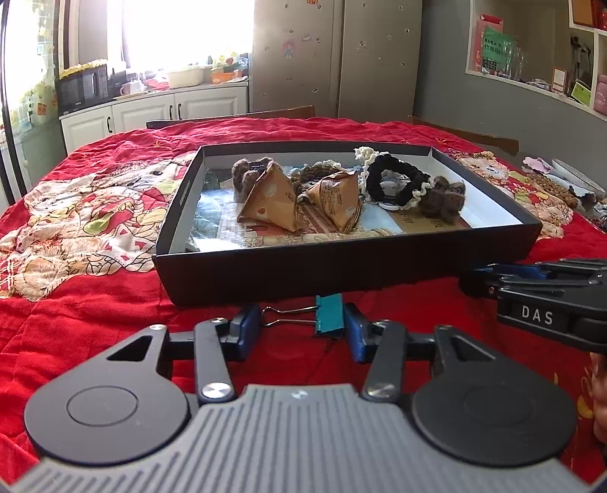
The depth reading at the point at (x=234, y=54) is 153 cm.
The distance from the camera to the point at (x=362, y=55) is 120 cm.
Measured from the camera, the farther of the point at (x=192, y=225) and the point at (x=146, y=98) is the point at (x=146, y=98).
